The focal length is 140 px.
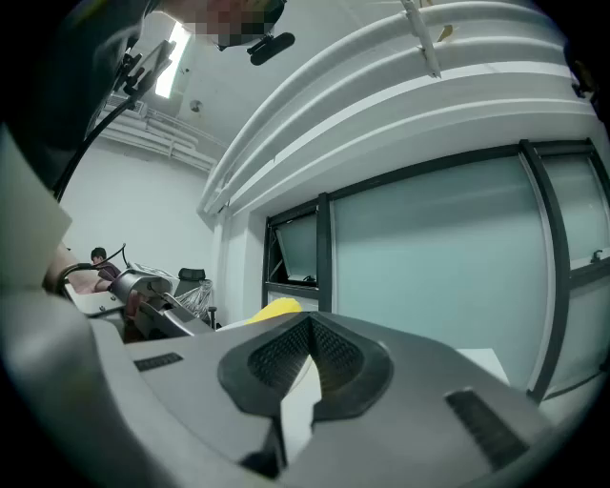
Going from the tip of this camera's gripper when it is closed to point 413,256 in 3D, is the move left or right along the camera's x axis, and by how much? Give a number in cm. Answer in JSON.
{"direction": "right", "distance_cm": 63.1}

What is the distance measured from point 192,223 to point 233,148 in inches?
59.69

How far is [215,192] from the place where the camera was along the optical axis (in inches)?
60.83

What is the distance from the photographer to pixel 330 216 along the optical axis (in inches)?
45.68

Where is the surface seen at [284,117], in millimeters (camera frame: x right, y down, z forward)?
(-202, -1110, 1053)

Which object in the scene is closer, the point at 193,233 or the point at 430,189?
the point at 430,189

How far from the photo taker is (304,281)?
52.18 inches

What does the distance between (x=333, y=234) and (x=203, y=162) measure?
200.4 cm

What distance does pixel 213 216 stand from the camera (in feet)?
6.618

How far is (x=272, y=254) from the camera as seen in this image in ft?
5.288

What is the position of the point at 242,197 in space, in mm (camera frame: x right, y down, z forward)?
(-737, -500, 1534)

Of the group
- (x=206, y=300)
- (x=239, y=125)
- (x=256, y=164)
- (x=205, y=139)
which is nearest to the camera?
(x=256, y=164)

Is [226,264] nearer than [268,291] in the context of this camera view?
No

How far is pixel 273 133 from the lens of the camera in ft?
2.585

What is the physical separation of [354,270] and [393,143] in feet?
2.685

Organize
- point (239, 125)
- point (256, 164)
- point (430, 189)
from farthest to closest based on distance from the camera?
point (239, 125) > point (256, 164) > point (430, 189)

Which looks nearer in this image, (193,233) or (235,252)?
(235,252)

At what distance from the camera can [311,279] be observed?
50.47 inches

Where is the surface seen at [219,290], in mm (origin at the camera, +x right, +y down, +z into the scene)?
(-1113, 624, 1627)

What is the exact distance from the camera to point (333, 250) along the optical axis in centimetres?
112.2

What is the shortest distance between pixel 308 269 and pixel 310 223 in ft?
1.411

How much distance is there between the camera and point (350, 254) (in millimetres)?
1027

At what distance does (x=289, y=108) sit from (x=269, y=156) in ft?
1.743

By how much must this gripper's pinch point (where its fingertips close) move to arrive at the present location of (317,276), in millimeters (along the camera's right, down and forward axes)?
(90, 219, 975)

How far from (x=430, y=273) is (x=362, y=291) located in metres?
0.443

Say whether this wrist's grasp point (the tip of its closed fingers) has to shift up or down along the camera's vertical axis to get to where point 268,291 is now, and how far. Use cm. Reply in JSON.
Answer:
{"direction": "down", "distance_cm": 49.4}

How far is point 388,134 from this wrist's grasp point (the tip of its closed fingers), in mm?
879
